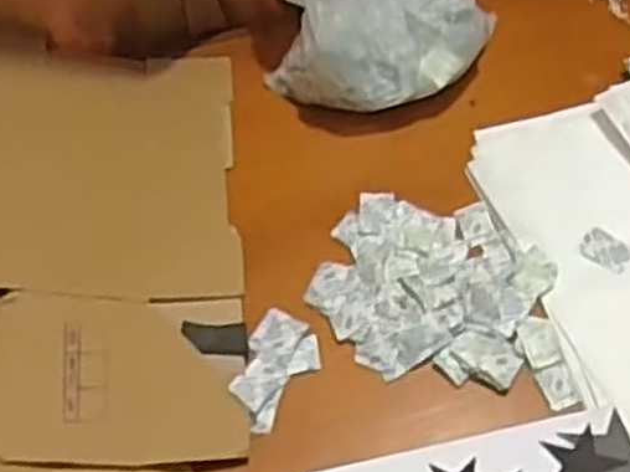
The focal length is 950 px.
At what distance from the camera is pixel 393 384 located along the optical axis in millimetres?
755

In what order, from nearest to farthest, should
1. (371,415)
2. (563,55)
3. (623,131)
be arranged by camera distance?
(371,415) < (623,131) < (563,55)

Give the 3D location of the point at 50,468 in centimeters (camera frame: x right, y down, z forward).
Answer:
(-18.7, 16.4, 69.8)

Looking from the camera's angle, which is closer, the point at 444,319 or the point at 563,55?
the point at 444,319

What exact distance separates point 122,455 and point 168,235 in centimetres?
19.0

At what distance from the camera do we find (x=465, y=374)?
74.5cm

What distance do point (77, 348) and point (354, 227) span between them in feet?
0.806

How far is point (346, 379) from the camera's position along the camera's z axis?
0.761 metres

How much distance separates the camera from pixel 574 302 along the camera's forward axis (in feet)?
2.543

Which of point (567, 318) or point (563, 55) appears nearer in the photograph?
point (567, 318)

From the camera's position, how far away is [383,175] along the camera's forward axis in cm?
86.5

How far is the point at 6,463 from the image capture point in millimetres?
691

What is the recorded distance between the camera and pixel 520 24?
0.945m

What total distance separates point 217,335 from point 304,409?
3.61 inches

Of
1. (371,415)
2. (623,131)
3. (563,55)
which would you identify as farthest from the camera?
(563,55)

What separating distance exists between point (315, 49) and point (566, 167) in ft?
0.799

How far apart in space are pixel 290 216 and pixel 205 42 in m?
0.237

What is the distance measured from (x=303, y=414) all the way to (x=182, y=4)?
1.347 feet

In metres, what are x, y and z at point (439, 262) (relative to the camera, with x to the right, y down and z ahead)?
(0.103, 0.022, 0.789)

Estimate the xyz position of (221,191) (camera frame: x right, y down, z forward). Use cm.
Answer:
(-8.3, -4.0, 85.6)

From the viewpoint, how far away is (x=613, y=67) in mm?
898

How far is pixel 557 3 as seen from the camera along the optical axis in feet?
3.162

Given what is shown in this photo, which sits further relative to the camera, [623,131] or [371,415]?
[623,131]
